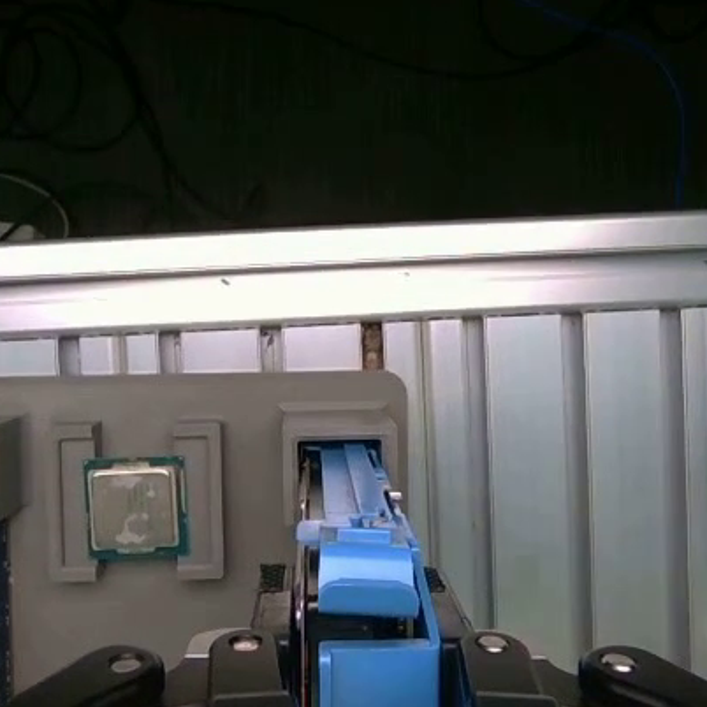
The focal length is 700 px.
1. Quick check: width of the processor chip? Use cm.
3.7 centimetres.
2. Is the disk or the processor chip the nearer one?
The disk.
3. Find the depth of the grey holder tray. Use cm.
26.7 centimetres.
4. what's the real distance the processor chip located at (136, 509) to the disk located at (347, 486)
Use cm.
10.4 centimetres.
